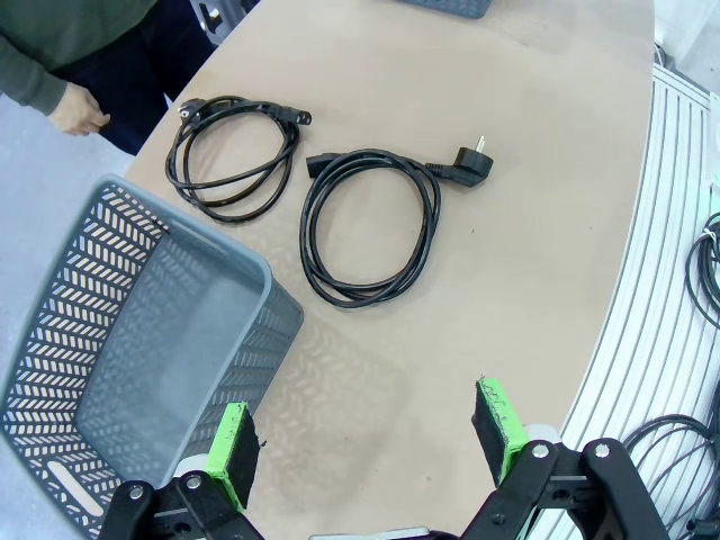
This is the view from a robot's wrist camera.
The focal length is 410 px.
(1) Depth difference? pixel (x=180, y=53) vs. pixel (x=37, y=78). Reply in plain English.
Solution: Pixel (x=180, y=53) sits deeper in the scene than pixel (x=37, y=78), by 0.295 m.
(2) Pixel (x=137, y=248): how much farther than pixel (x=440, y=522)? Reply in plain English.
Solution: The difference in camera distance, pixel (x=137, y=248) minus pixel (x=440, y=522), is 0.079 m.
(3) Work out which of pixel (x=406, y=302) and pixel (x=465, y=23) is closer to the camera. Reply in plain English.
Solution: In this photo, of pixel (x=406, y=302) and pixel (x=465, y=23), the one closer to the camera is pixel (x=406, y=302).
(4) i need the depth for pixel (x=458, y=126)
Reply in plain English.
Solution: Pixel (x=458, y=126) appears at a camera distance of 0.428 m.
